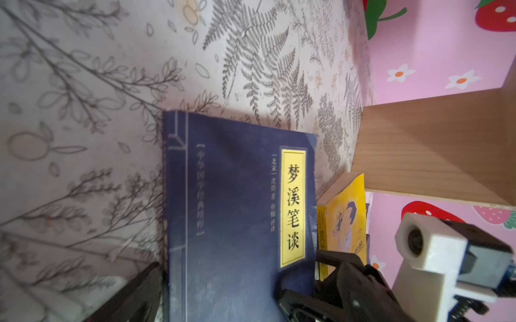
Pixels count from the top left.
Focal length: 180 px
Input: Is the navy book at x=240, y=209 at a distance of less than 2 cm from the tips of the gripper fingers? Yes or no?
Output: No
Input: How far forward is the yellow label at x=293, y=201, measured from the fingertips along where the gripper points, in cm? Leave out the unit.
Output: 6.7
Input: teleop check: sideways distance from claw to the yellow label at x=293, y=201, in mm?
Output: right 38
